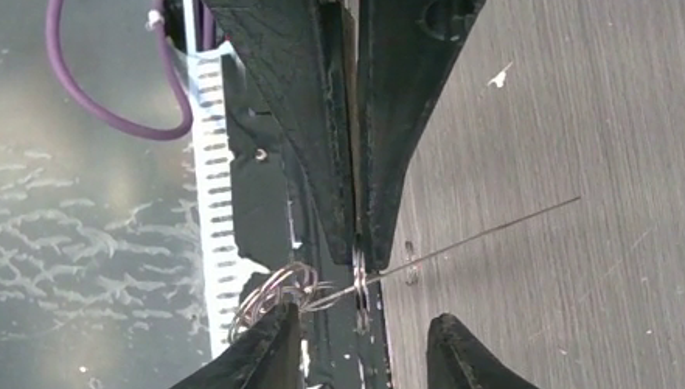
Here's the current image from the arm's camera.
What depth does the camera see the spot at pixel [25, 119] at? 54.7 cm
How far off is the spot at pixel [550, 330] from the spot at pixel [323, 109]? 36.1 cm
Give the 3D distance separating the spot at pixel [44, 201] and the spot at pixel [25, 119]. 7.0 cm
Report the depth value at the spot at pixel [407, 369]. 45.3 cm
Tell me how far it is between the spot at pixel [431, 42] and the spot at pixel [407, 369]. 37.5 cm
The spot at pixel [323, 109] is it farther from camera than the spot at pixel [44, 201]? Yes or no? no
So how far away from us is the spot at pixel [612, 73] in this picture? 45.3 cm
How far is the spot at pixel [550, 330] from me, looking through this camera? 43.6 cm
